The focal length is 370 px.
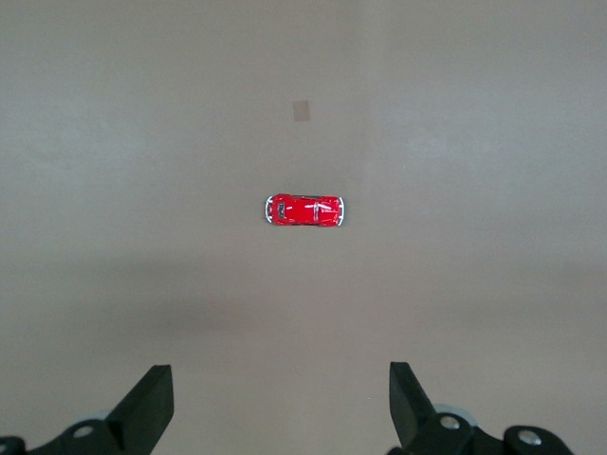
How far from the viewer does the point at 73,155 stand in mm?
550

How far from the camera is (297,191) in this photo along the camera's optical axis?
56.4 cm

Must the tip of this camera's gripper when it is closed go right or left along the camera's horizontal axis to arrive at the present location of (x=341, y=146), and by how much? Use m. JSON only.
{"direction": "right", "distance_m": 0.064}

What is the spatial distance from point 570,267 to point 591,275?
0.123 feet

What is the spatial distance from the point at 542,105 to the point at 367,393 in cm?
52.9

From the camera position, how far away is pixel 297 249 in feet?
1.885

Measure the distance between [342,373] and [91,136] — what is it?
53.9 cm

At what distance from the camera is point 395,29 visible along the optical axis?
0.535 m

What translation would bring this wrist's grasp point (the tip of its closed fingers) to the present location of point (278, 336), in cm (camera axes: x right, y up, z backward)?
(-3.5, -10.7, -42.7)

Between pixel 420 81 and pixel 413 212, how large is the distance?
0.197 m

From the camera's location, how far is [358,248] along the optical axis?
0.575 meters

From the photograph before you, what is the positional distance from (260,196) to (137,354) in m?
0.324

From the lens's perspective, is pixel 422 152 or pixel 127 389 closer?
pixel 422 152

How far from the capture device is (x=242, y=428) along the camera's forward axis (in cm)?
60.9

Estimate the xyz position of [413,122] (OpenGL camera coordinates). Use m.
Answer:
(0.161, 0.164, -0.552)

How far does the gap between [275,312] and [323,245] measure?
0.131 m

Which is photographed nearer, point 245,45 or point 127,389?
point 245,45

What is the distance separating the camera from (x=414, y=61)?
1.777ft

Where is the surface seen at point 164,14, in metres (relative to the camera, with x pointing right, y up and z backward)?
(-0.205, 0.314, -0.527)

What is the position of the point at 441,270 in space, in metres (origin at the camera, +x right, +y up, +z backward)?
(0.214, -0.062, -0.581)

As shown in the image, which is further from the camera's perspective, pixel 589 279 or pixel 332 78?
pixel 589 279

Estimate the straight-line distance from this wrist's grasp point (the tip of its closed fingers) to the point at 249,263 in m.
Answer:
0.419

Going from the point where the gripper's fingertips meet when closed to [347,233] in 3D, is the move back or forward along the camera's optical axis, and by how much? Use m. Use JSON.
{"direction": "forward", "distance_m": 0.408}

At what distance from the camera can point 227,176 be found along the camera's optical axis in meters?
0.559

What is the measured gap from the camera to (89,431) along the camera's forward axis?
103 mm
